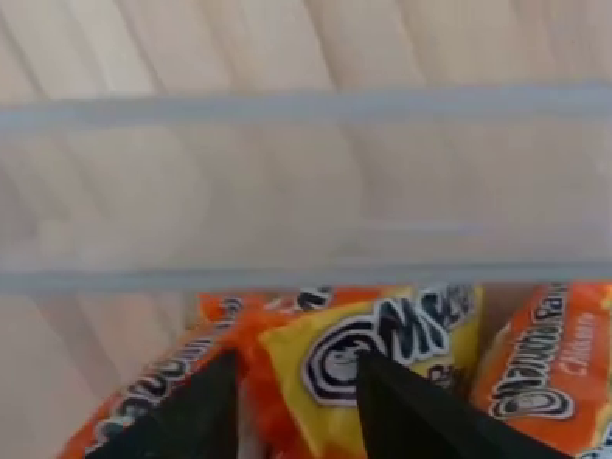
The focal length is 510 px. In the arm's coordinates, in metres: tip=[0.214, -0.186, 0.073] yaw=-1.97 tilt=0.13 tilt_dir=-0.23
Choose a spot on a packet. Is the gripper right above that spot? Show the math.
Packet: at (567, 380)
Going straight down, the gripper lands at: (302, 359)
Error right in the image ≈ 0.068 m
Error up in the image ≈ -0.010 m
Image right, in the arm's axes = (cos(yaw), sin(yaw)) = (cos(-1.97), sin(-1.97)) = (-0.389, -0.921)
Image up, in the arm's axes = (-sin(yaw), cos(yaw)) = (0.921, -0.389)
Move = error right × image right + error up × image up = 0.068 × (-0.389, -0.921) + (-0.010) × (0.921, -0.389) = (-0.036, -0.059) m
New position = tip + move = (0.214, -0.186) + (-0.036, -0.059) = (0.178, -0.245) m
Distance to move = √((-0.036)² + (-0.059)²) = 0.069 m
Lined up (within 0.02 m)? 0.069 ≥ 0.02, so no
